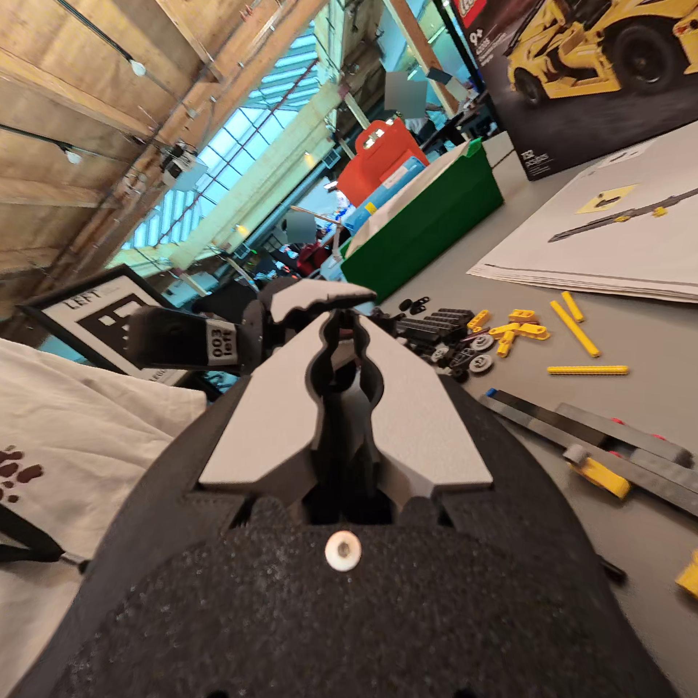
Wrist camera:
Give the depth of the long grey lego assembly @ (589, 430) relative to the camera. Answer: About 149 mm from the camera.
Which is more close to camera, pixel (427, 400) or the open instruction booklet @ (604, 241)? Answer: Pixel (427, 400) is in front.
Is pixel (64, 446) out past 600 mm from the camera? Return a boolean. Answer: False
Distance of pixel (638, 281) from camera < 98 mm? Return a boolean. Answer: False
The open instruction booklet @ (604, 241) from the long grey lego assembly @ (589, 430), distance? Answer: Close to 182 mm.
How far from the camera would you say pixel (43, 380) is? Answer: Pixel (43, 380) sits about 298 mm away.
